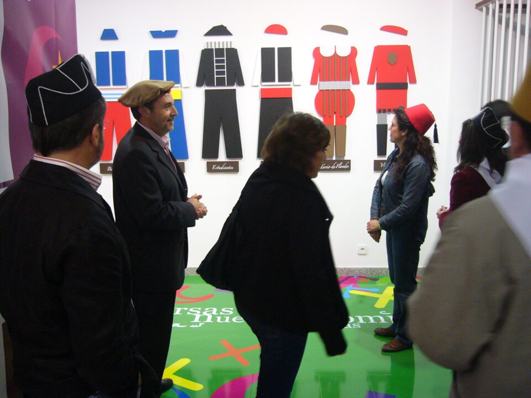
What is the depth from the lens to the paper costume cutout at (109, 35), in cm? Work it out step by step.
Opposite edges: (99, 38), (118, 37)
Actual size across the view: about 17.1 cm
Apparent size = sqrt((118 - 99)^2 + (38 - 37)^2) = 19 px
Focal length: about 540 px
Depth = focal length * actual size / apparent size = 540 * 17.1 / 19 = 486.0 cm
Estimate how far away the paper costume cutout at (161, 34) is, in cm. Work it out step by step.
Opposite edges: (149, 33), (177, 32)
Actual size across the view: about 25.4 cm
Apparent size = sqrt((177 - 149)^2 + (33 - 32)^2) = 28 px
Depth = focal length * actual size / apparent size = 540 * 25.4 / 28 = 489.9 cm
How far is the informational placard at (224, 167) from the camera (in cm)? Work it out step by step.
Opposite edges: (206, 167), (239, 167)
Actual size across the view: about 30.8 cm
Apparent size = 239 - 206 = 33 px
Depth = focal length * actual size / apparent size = 540 * 30.8 / 33 = 504.0 cm
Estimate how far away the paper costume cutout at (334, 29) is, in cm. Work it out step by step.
Opposite edges: (321, 26), (348, 32)
Actual size across the view: about 24.9 cm
Apparent size = sqrt((348 - 321)^2 + (32 - 26)^2) = 28 px
Depth = focal length * actual size / apparent size = 540 * 24.9 / 28 = 480.2 cm
